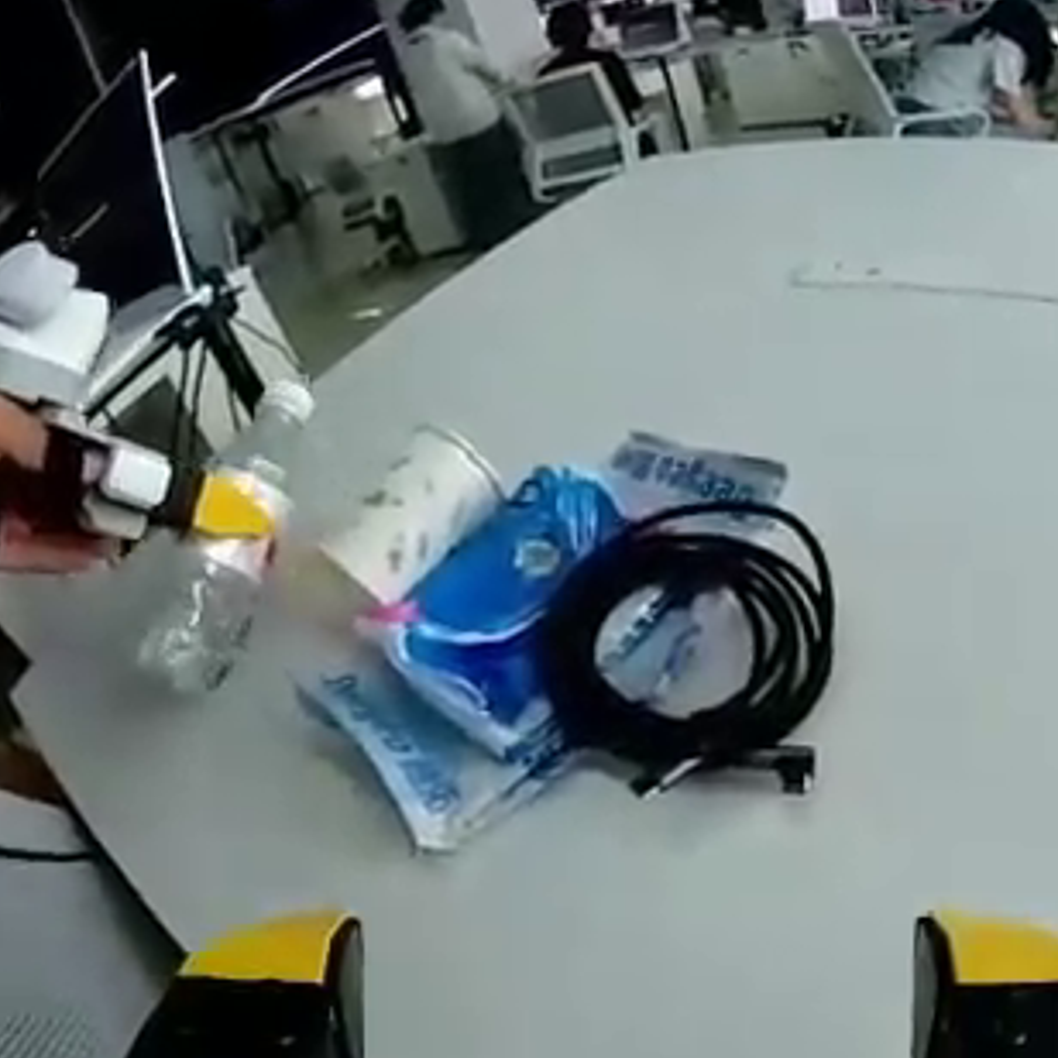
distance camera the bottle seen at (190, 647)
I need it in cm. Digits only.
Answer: 33.1
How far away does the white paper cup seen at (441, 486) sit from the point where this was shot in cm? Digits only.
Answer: 32.5
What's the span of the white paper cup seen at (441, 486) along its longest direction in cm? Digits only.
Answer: 8.9
